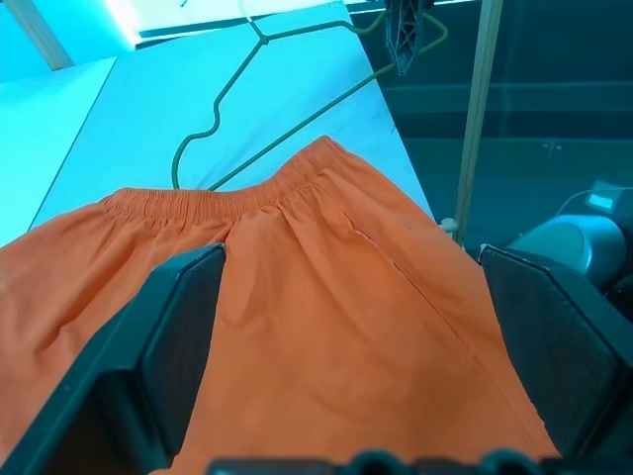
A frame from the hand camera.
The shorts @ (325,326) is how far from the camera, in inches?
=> 9.7 inches
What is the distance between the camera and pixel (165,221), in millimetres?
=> 324 millimetres
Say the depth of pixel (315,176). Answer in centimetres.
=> 31.6 centimetres
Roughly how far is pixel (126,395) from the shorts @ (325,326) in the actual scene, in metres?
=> 0.192 metres
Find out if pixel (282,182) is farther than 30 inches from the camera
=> nope
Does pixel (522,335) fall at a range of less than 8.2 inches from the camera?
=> yep
